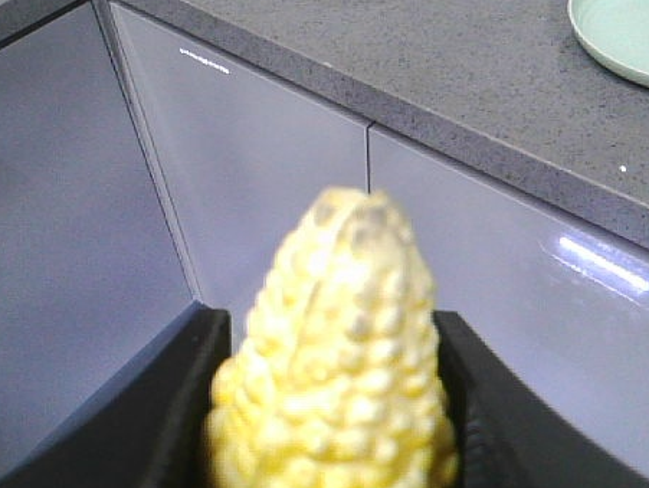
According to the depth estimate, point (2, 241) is 93 centimetres from the camera.
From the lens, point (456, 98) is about 59 centimetres away.
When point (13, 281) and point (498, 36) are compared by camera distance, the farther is point (13, 281).
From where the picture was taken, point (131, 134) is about 100 centimetres away.
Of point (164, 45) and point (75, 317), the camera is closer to point (164, 45).
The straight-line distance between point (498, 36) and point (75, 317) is 77 centimetres.
